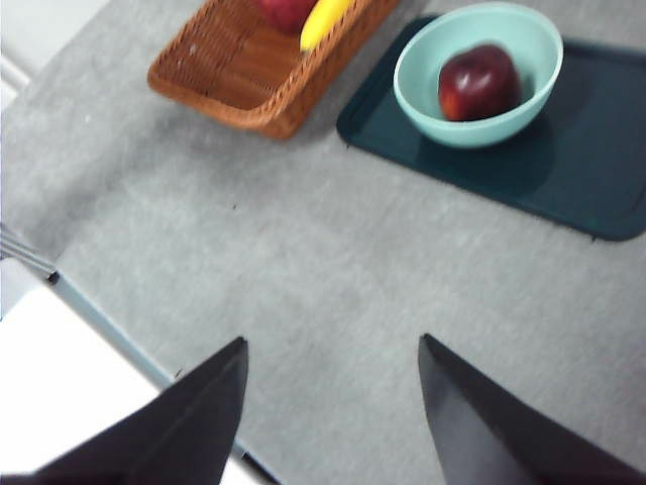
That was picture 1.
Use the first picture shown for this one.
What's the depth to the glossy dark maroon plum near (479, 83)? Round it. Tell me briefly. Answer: Approximately 13 inches.
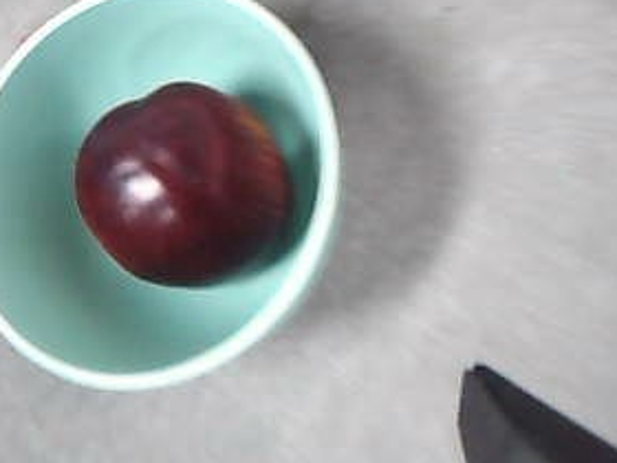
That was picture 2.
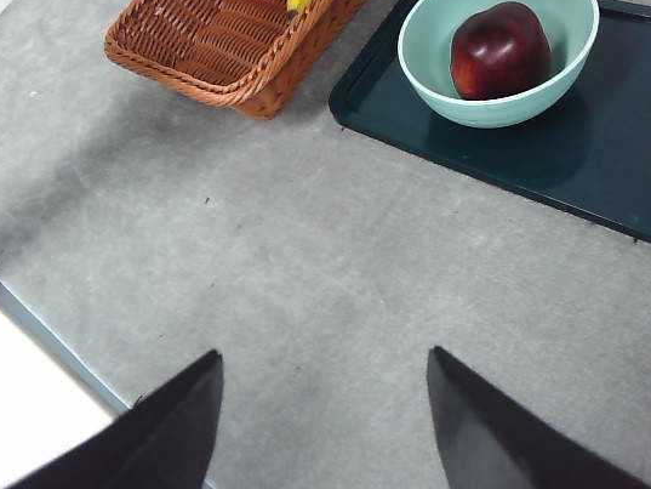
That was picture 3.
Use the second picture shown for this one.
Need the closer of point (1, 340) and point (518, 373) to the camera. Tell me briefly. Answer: Pretty sure it's point (518, 373).
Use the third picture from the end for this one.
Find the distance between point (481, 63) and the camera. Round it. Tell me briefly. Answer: It's about 13 inches away.
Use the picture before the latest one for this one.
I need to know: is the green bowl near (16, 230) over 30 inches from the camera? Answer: no
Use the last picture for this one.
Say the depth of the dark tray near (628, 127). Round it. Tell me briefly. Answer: Somewhere near 13 inches.
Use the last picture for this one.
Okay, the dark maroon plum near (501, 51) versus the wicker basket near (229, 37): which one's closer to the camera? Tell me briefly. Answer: the dark maroon plum
